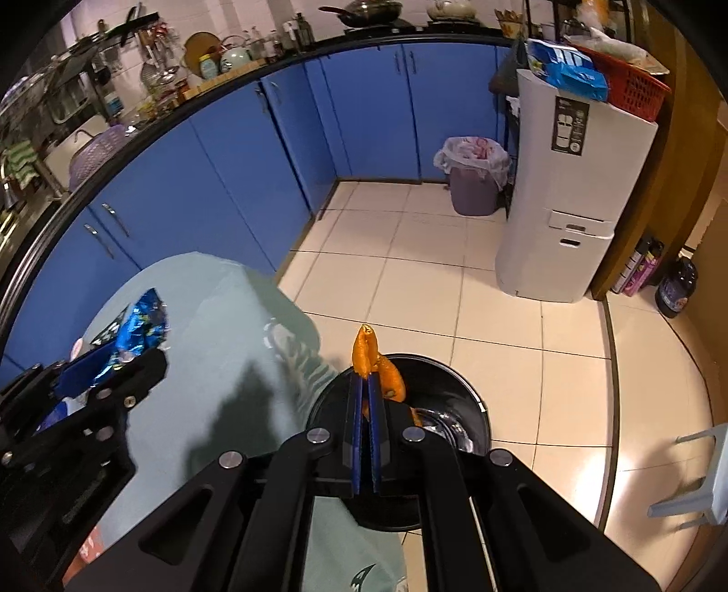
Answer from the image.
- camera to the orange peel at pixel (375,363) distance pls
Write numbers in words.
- Thirteen centimetres
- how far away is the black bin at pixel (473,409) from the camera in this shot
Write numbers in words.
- Thirty-one centimetres
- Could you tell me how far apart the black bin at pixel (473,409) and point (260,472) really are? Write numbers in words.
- Thirty centimetres
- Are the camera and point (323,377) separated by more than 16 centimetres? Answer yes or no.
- Yes
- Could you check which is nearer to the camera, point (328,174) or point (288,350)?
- Point (288,350)
